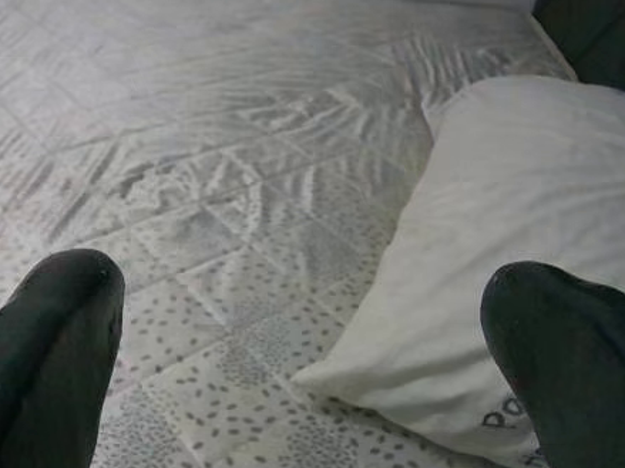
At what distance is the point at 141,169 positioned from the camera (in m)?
0.735

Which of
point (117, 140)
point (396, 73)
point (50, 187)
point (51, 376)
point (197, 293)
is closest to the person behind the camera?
point (51, 376)

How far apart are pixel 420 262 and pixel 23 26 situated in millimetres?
947

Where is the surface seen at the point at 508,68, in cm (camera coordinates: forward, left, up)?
(114.7, -37.8, 31.8)

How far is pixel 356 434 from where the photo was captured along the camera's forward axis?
0.472 meters

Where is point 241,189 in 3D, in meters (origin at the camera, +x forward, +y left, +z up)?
(0.731, 0.091, 0.055)

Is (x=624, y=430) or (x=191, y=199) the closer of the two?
(x=624, y=430)

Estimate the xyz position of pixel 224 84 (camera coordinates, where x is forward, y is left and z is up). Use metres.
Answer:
(0.962, 0.148, 0.249)

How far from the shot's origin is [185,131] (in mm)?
824

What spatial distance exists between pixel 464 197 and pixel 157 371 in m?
0.318

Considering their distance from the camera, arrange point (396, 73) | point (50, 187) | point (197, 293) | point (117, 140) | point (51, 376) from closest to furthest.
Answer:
point (51, 376) < point (197, 293) < point (50, 187) < point (117, 140) < point (396, 73)

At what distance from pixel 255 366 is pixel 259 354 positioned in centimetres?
1.4

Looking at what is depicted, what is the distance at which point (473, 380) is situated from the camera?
42.5cm

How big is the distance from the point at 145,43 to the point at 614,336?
1108 mm

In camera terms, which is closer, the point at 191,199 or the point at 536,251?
the point at 536,251

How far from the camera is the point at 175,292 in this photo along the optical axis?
573mm

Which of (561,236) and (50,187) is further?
(50,187)

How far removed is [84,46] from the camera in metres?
1.014

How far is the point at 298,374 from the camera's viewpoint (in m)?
0.470

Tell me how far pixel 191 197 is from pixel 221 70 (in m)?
0.387

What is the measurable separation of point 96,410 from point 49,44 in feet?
3.527

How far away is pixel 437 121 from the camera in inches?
35.53

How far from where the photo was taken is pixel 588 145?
22.64 inches
